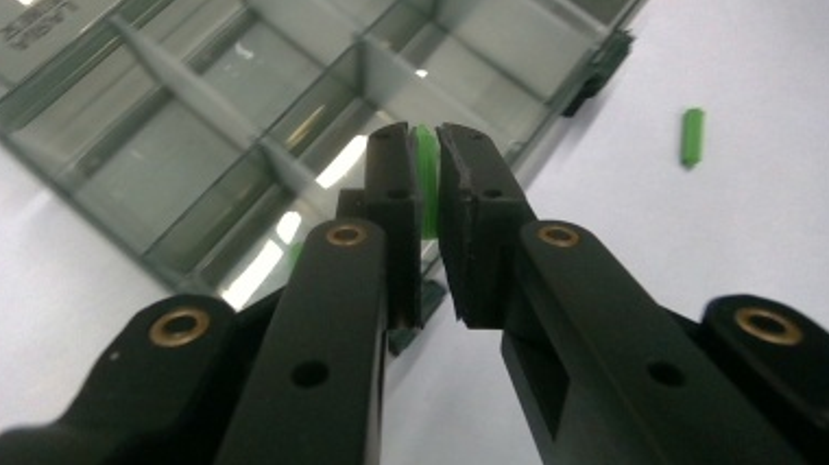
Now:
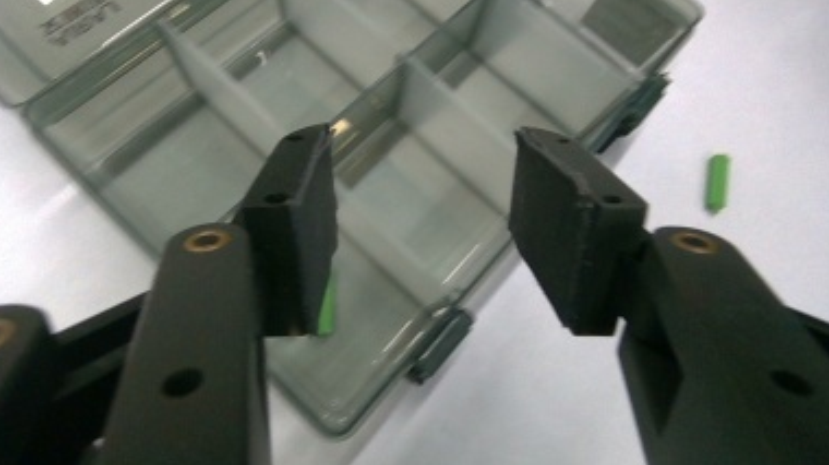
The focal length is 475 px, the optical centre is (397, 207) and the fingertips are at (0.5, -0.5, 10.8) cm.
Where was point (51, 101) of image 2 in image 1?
[13, 106]
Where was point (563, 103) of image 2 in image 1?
[532, 69]
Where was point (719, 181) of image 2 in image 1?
[693, 136]
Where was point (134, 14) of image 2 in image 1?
[92, 12]
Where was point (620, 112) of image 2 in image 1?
[583, 74]
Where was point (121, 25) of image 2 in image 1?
[79, 25]
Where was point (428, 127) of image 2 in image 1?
[395, 103]
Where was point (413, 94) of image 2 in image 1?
[375, 72]
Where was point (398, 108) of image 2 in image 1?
[363, 86]
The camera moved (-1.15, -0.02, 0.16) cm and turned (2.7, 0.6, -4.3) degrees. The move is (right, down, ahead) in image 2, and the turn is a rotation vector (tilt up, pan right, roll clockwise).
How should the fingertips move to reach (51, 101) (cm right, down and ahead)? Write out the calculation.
Match in image 1: (13, 106)
Lens distortion: small
Without the rotation = (13, 106) rotated by (-2.7, -0.6, 4.3) degrees = (17, 100)
Disparity in x = 17 − 51 = -34 px
Pixels from centre = 17 − 397 = -380 px
Depth = (focal length × move right − pixels from centre × move ahead) / disparity = (475 × (-1.15) − (-380) × 0.16) / (-34) = (-546.25 − (-60.8)) / (-34) = -485.45 / (-34) = 14.3 cm
Right of the camera = (x − centre x) × depth / focal length = (51 − 397) × 14.3 / 475 = -10.4 cm
Down from the camera = (y − centre y) × depth / focal length = (101 − 207) × 14.3 / 475 = -3.2 cm
Offset = (right, down, depth) − fingertips = (-10.4, -3.2, 14.3) − (0.5, -0.5, 10.8) = (-10.9, -2.7, 3.5) cm
Between the fingers? no
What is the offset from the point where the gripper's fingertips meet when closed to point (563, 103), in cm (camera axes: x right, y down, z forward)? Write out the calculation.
Match in image 1: (532, 69)
Lens distortion: small
Without the rotation = (532, 69) rotated by (-2.7, -0.6, 4.3) degrees = (534, 103)
Disparity in x = 534 − 563 = -29 px
Pixels from centre = 534 − 397 = 137 px
Depth = (focal length × move right − pixels from centre × move ahead) / disparity = (475 × (-1.15) − 137 × 0.16) / (-29) = (-546.25 − 21.92) / (-29) = -568.17 / (-29) = 19.6 cm
Right of the camera = (x − centre x) × depth / focal length = (563 − 397) × 19.6 / 475 = 6.8 cm
Down from the camera = (y − centre y) × depth / focal length = (103 − 207) × 19.6 / 475 = -4.3 cm
Offset = (right, down, depth) − fingertips = (6.8, -4.3, 19.6) − (0.5, -0.5, 10.8) = (6.3, -3.8, 8.8) cm
Between the fingers? no
